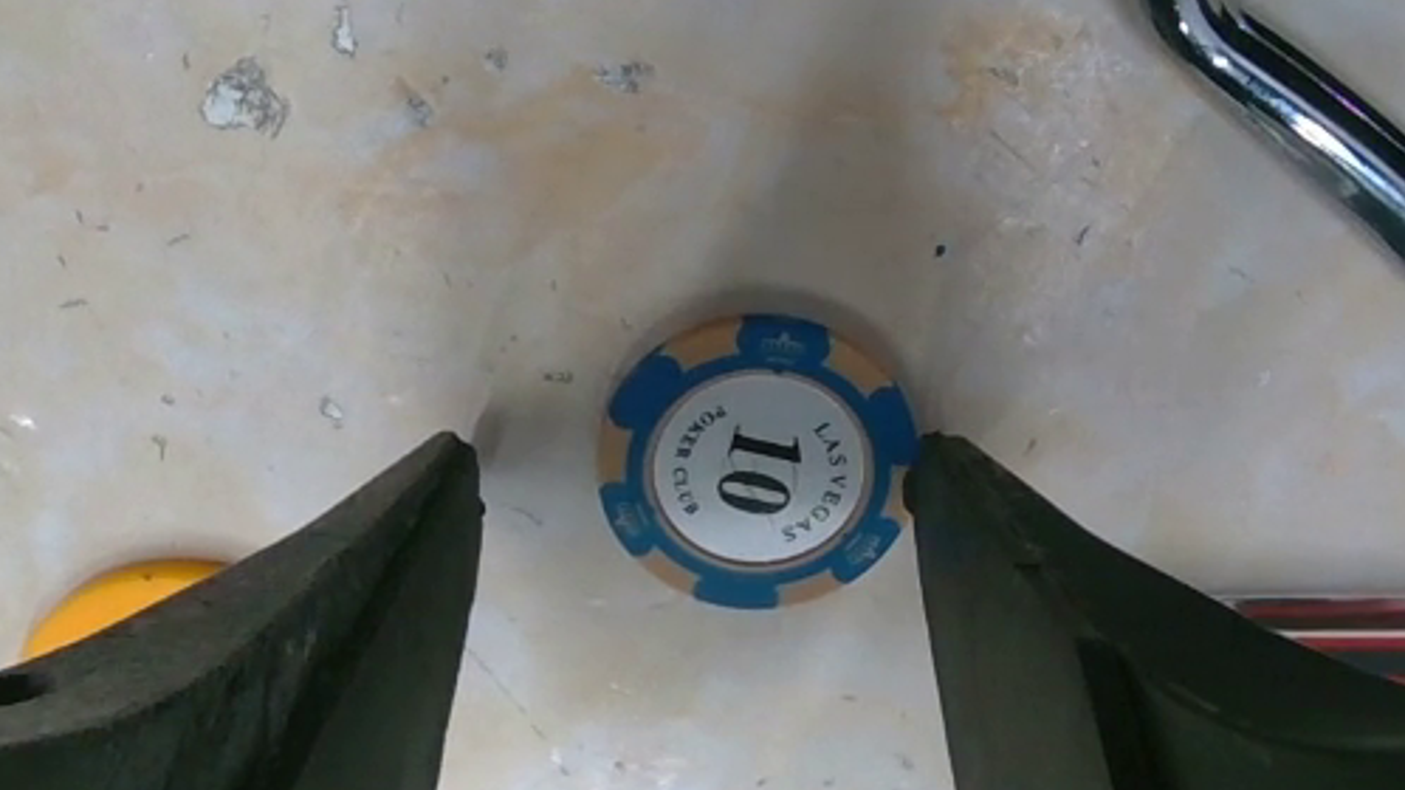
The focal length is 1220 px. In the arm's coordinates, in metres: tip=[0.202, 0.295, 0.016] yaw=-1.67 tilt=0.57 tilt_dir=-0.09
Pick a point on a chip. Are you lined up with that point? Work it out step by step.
Chip: at (763, 427)
Going straight down, the gripper lands at: (702, 451)
Error right in the picture ≈ 0.007 m
Error up in the picture ≈ 0.004 m
Picture right, in the arm's axes = (cos(yaw), sin(yaw)) = (cos(-1.67), sin(-1.67)) = (-0.099, -0.995)
Picture up, in the arm's axes = (-sin(yaw), cos(yaw)) = (0.995, -0.099)
Move = error right × picture right + error up × picture up = 0.007 × (-0.099, -0.995) + 0.004 × (0.995, -0.099) = (0.003, -0.007) m
New position = tip + move = (0.202, 0.295) + (0.003, -0.007) = (0.205, 0.288) m
Distance to move = √(0.003² + (-0.007)²) = 0.008 m
Lined up (within 0.02 m)? 0.008 < 0.02, so yes
